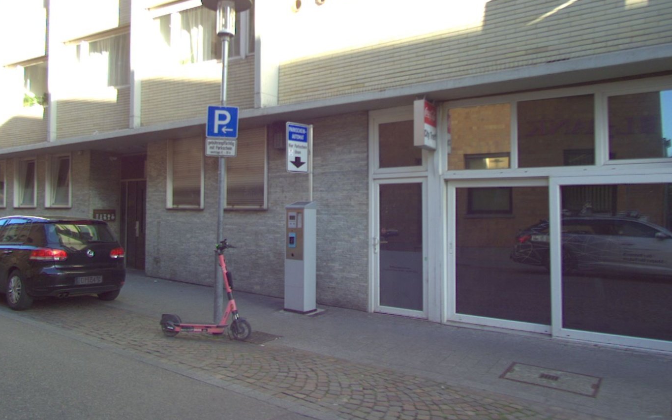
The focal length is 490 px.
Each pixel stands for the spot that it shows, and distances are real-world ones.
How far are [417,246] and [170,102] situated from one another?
586 centimetres

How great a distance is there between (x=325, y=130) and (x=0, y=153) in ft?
36.4

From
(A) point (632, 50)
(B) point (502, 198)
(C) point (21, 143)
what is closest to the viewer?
(A) point (632, 50)

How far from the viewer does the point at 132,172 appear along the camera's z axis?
14.3 m

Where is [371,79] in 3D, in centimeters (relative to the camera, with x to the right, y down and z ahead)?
(54, -192, 745)

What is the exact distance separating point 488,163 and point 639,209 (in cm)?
175

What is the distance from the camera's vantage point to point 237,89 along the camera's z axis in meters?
9.10

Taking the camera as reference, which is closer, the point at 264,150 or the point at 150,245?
the point at 264,150

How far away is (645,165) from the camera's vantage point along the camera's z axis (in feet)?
19.7

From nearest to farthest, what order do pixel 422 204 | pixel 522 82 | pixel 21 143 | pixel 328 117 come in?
1. pixel 522 82
2. pixel 422 204
3. pixel 328 117
4. pixel 21 143

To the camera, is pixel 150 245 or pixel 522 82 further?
pixel 150 245

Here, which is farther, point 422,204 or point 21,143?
point 21,143

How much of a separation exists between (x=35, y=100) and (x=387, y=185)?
1241 centimetres

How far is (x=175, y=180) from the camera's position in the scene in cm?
1060

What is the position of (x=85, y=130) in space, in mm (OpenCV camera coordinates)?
(-6183, -1906, 11539)

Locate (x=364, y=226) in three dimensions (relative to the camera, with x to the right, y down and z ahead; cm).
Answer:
(43, 24, 762)

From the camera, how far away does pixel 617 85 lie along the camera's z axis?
20.0ft

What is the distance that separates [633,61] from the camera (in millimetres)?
5452

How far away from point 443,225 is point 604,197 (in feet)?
6.27

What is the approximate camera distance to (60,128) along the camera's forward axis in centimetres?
1194

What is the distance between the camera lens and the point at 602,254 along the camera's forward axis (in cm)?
1202

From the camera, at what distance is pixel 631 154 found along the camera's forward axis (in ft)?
20.0

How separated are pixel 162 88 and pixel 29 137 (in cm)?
626
